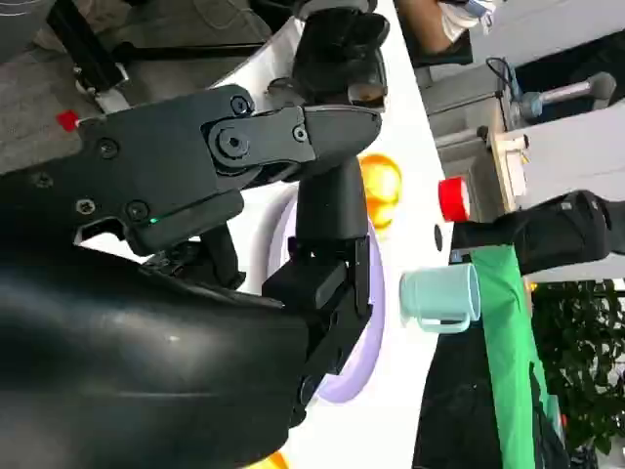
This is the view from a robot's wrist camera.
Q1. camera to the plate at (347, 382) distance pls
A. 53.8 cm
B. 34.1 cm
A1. B. 34.1 cm

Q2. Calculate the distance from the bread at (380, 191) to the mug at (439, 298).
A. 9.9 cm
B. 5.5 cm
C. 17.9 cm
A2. C. 17.9 cm

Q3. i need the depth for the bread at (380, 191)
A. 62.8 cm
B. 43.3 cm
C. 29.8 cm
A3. B. 43.3 cm

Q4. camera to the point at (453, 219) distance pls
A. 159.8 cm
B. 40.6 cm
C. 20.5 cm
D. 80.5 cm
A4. D. 80.5 cm

